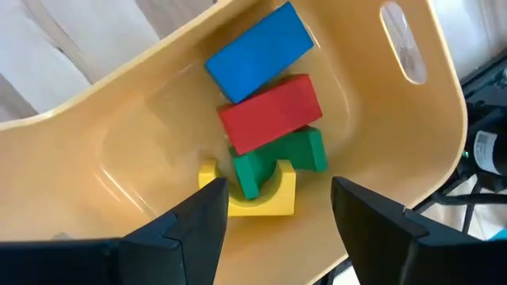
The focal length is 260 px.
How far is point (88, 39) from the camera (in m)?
0.16
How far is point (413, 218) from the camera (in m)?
0.07
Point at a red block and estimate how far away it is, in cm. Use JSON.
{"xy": [282, 109], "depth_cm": 16.2}
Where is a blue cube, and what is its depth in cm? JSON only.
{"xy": [275, 42], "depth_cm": 13.4}
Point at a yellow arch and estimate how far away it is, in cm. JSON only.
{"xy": [273, 204], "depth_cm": 16.8}
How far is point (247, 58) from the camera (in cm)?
13.3
